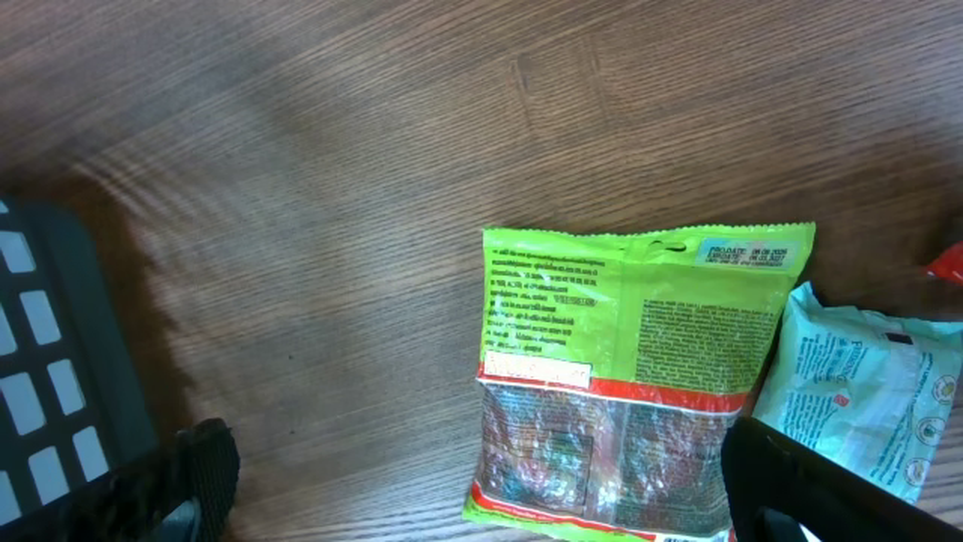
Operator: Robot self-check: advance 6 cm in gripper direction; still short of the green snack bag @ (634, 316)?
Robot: Yes
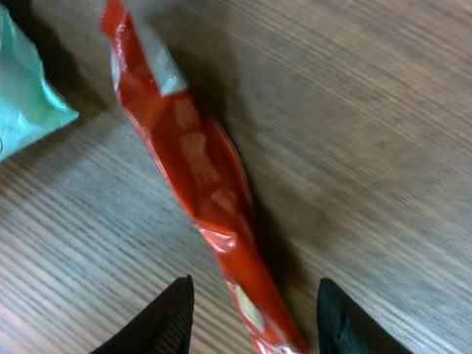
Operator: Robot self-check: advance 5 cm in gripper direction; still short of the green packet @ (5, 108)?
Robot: No
